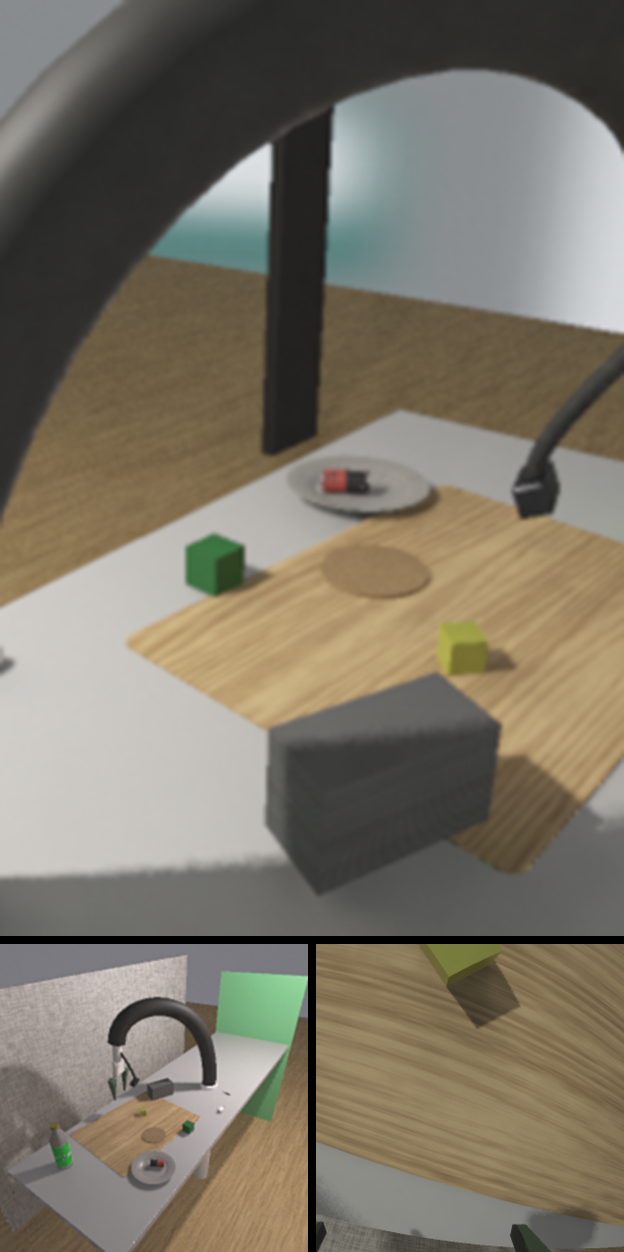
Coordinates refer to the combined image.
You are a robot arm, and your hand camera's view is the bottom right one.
* **TCP correction for the cube near (x=457, y=944) (mm):** right 19, up 124
* **remaining stroke from the jaw tips to the cube near (x=457, y=944) (mm):** 30
